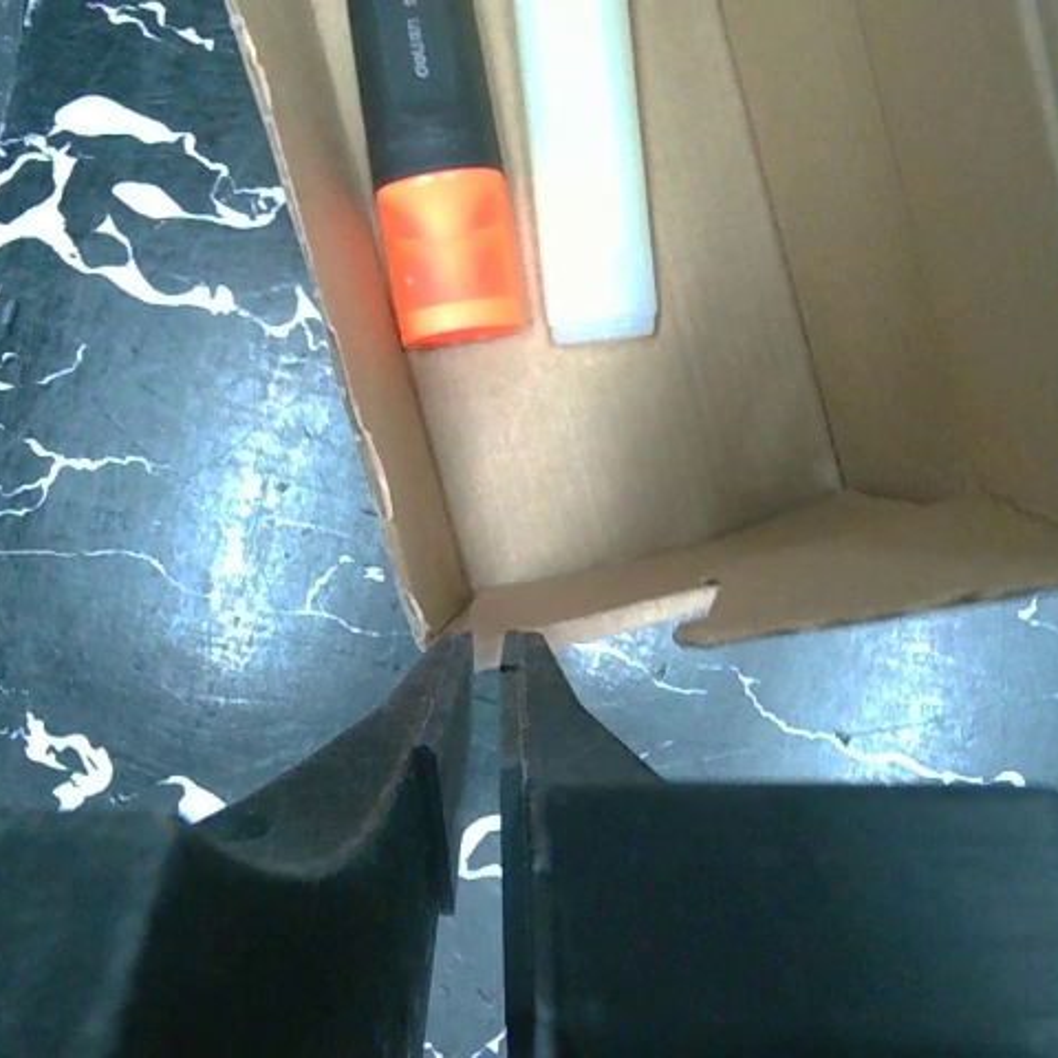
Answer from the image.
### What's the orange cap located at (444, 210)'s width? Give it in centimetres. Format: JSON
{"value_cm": 3}

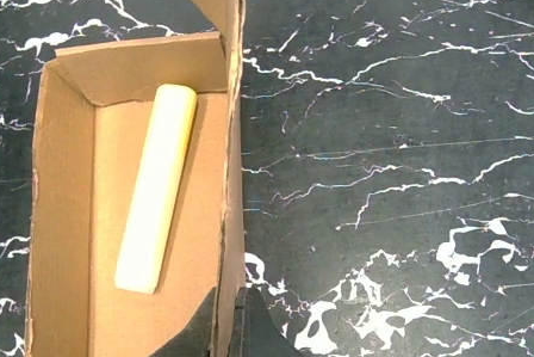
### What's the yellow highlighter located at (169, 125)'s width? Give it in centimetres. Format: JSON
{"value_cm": 2}

